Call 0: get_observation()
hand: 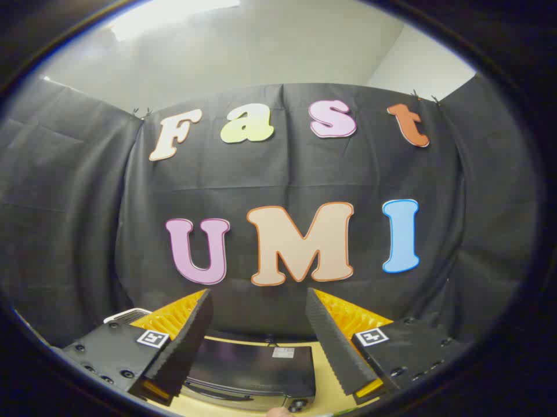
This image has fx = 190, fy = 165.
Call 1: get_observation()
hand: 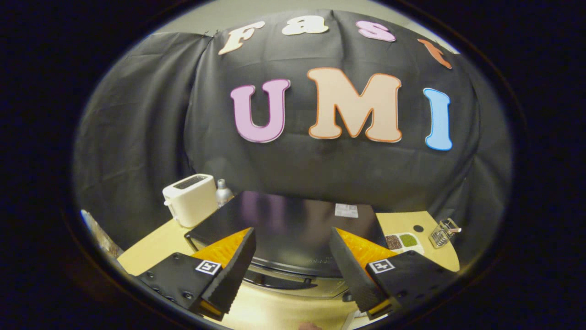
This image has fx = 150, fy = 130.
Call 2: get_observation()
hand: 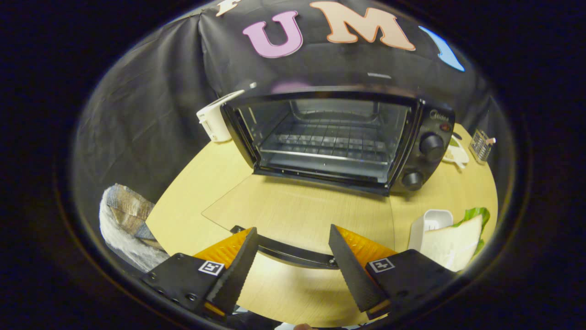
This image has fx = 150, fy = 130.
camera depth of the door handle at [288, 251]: 17.3 cm
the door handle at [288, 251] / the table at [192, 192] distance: 34.4 cm
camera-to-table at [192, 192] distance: 35.3 cm
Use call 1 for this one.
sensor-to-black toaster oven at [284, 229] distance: 23.5 cm
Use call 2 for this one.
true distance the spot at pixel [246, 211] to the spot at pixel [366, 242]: 23.9 cm
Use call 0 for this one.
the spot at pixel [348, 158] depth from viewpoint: 66.3 cm
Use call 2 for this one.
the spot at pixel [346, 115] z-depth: 37.1 cm
